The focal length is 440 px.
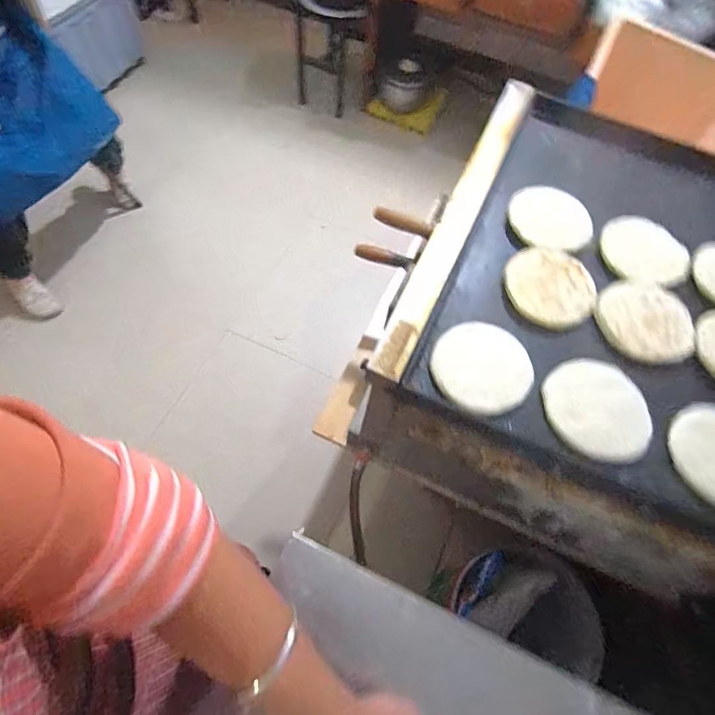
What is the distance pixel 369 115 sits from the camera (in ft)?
6.661

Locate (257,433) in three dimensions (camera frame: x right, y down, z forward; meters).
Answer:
(-0.313, 0.236, 1.385)

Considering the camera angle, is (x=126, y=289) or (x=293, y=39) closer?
(x=126, y=289)

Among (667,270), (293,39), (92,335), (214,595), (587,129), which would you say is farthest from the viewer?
(293,39)

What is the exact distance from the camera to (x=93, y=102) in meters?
1.205

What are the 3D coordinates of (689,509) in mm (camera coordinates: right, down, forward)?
(377, 173, 504)

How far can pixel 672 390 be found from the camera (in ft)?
1.883

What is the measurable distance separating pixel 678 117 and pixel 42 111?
5.454 feet

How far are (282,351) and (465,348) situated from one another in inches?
39.70

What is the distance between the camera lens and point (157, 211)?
1.691m

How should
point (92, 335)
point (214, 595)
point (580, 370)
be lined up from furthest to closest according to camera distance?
point (92, 335)
point (580, 370)
point (214, 595)

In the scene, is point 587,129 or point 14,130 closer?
point 587,129

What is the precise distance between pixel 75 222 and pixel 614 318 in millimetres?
1781

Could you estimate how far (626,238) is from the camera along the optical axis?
2.148 ft

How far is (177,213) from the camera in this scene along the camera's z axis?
5.594 ft

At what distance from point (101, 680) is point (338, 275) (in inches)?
55.46

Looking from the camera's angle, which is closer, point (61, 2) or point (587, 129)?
point (587, 129)

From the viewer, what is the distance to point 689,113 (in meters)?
1.157

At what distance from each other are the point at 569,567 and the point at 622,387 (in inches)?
20.59

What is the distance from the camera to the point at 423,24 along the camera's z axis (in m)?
1.677

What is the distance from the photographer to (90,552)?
0.696ft

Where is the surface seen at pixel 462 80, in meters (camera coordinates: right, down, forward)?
(0.426, -1.128, 1.807)

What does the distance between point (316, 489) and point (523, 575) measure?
576 millimetres
